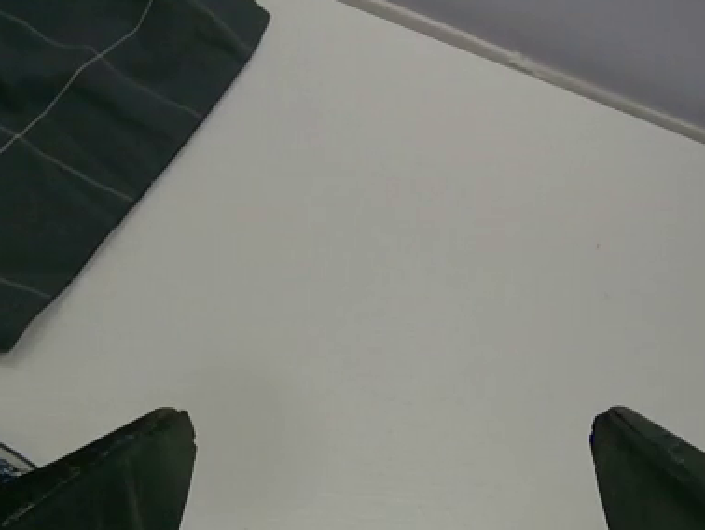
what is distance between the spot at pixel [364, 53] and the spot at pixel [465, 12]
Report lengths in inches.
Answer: Measured in 3D, the distance from the spot at pixel [364, 53] to the spot at pixel [465, 12] is 5.1 in.
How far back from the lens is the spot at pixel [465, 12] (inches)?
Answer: Along the camera's viewing axis, the spot at pixel [465, 12] is 27.2 in out.
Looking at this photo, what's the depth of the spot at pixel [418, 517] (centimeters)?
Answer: In this image, the depth of the spot at pixel [418, 517] is roughly 40.8 cm.
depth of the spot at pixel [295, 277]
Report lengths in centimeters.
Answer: The distance between the lens and the spot at pixel [295, 277] is 46.9 cm.
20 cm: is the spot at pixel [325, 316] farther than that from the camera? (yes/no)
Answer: Yes.
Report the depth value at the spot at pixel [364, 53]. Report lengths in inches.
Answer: The distance from the camera to the spot at pixel [364, 53] is 24.6 in.
